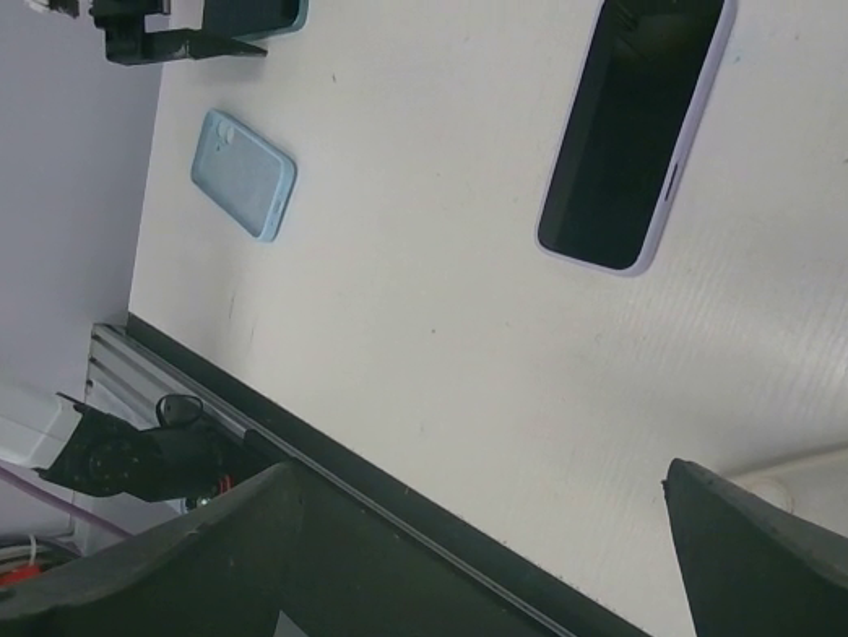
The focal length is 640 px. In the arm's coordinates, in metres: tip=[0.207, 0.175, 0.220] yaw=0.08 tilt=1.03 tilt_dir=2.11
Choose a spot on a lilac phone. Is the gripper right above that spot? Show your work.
Lilac phone: at (634, 130)
Spot straight below the gripper: (736, 432)
Error right in the image: about -0.048 m
Error up in the image: about 0.159 m
Image right, in the arm's axes = (cos(yaw), sin(yaw)) = (cos(0.08), sin(0.08)) = (0.997, 0.080)
Image up, in the arm's axes = (-sin(yaw), cos(yaw)) = (-0.080, 0.997)
Move = error right * image right + error up * image up = -0.048 * (0.997, 0.080) + 0.159 * (-0.080, 0.997) = (-0.061, 0.155) m
Target = tip + move = (0.207, 0.175) + (-0.061, 0.155) = (0.146, 0.330) m
Distance to move = sqrt((-0.061)^2 + 0.155^2) = 0.167 m
Lined up (within 0.02 m)? 0.167 >= 0.02, so no
